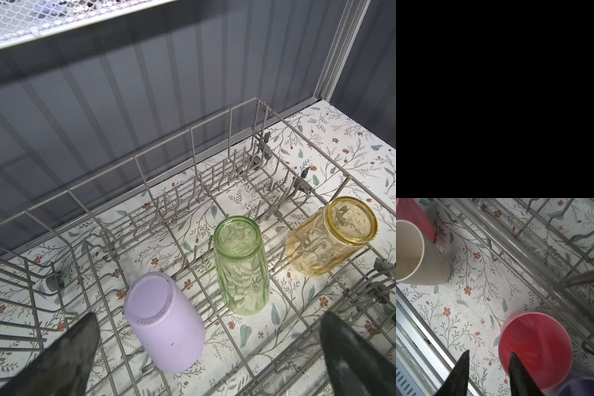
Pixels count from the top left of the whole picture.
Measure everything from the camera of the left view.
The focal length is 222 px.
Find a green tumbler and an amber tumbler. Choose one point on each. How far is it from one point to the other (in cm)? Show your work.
Green tumbler: at (242, 267), depth ≈ 26.4 cm
Amber tumbler: at (327, 240), depth ≈ 28.2 cm
Offset across the image ≈ 11.4 cm
Depth offset = 28.2 − 26.4 = 1.8 cm
Total distance = √(offset across the image² + depth offset²) = √(11.4² + 1.8²) = 11.5 cm
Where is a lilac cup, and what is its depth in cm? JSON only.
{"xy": [165, 325], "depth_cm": 23.7}
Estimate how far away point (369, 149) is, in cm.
56.6
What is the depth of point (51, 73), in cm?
32.3
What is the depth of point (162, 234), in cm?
46.7
